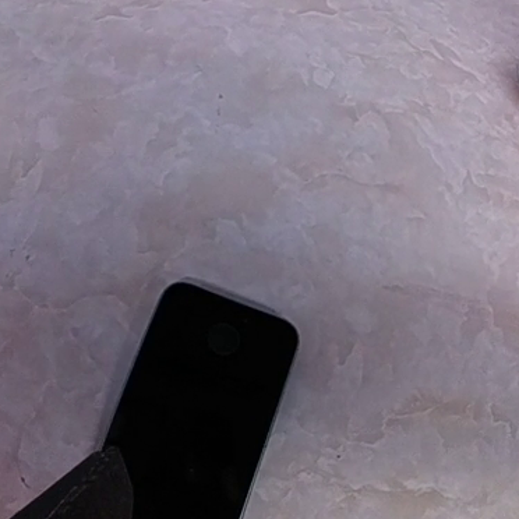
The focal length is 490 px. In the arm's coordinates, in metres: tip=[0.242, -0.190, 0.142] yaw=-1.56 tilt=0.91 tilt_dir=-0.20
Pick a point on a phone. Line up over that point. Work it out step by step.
Phone: pixel (193, 419)
Where the gripper would land: (253, 464)
Gap right in the picture ~ -0.029 m
Gap up in the picture ~ 0.020 m
Picture right, in the arm's axes = (cos(yaw), sin(yaw)) = (cos(-1.56), sin(-1.56)) = (0.011, -1.000)
Picture up, in the arm's axes = (-sin(yaw), cos(yaw)) = (1.000, 0.011)
Move = gap right * picture right + gap up * picture up = -0.029 * (0.011, -1.000) + 0.020 * (1.000, 0.011) = (0.020, 0.029) m
Goal = tip + move = (0.242, -0.190) + (0.020, 0.029) = (0.262, -0.161) m
Distance to move = sqrt(0.020**2 + 0.029**2) = 0.035 m
Lined up already (within 0.02 m)? 0.035 >= 0.02, so no
